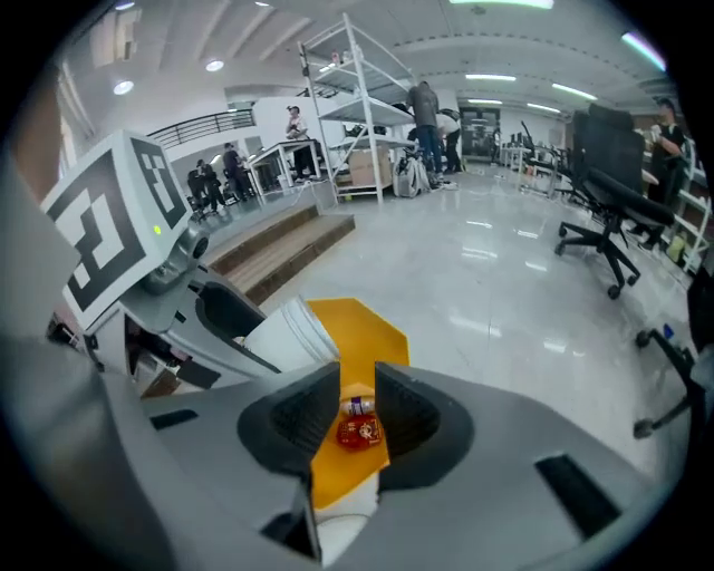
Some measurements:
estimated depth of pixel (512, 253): 25.6 inches
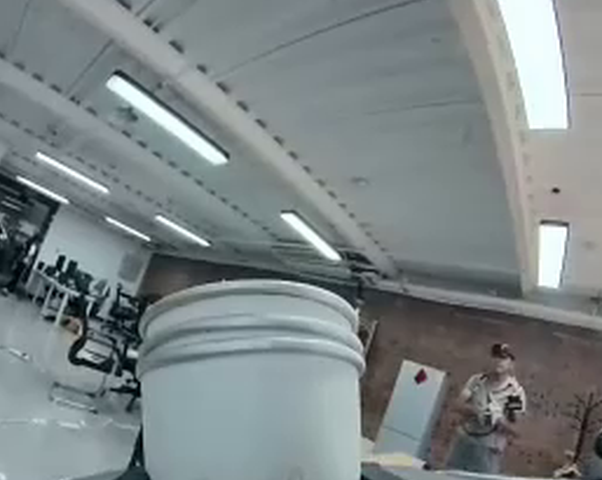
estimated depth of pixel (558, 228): 87.7 inches
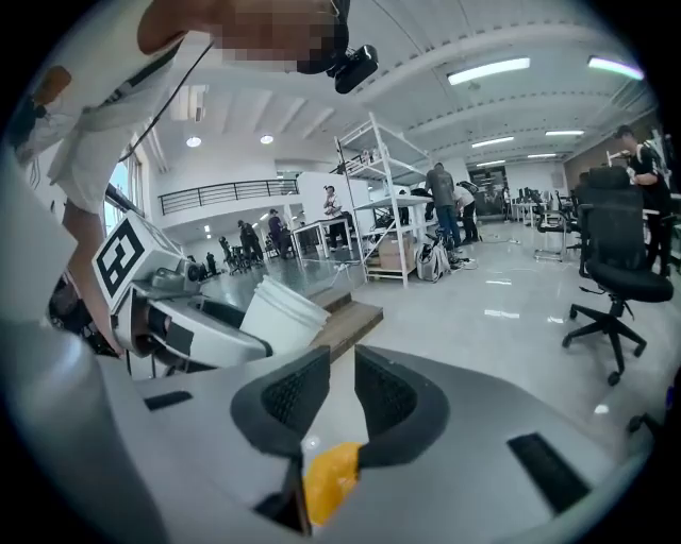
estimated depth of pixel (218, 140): 170.4 inches
